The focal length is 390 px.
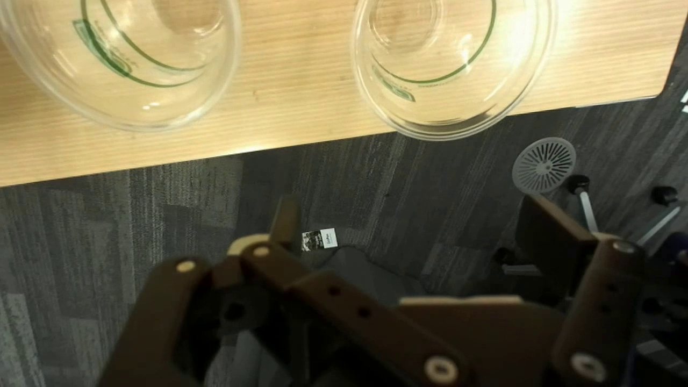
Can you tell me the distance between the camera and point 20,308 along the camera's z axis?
147.9cm

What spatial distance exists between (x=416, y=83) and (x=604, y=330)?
264 mm

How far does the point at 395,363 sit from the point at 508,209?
136.2 centimetres

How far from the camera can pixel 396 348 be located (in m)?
0.071

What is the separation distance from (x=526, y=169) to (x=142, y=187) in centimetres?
121.3

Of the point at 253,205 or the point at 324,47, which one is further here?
the point at 253,205

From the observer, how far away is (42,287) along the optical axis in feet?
4.676

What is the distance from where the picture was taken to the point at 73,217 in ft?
4.227

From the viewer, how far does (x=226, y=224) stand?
1.316m

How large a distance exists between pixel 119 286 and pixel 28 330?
1.561 ft

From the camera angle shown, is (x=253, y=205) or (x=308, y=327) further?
(x=253, y=205)

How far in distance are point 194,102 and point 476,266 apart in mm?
1311

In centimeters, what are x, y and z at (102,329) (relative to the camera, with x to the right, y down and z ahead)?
(-94.4, 52.2, 153.5)

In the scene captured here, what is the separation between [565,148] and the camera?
121.9cm

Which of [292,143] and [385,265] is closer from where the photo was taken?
[292,143]

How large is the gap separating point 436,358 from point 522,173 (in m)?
1.310

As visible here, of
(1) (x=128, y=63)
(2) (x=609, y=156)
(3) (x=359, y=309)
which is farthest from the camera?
(2) (x=609, y=156)

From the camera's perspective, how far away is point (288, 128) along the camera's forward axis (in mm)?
323

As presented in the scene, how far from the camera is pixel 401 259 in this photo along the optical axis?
4.592ft

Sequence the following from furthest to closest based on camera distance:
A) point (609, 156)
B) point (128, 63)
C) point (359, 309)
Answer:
point (609, 156)
point (128, 63)
point (359, 309)

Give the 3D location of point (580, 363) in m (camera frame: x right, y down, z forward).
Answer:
(0.040, 0.029, 0.068)

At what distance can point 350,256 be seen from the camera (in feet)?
4.386

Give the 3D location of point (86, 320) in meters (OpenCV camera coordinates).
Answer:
(-0.990, 0.479, 1.512)
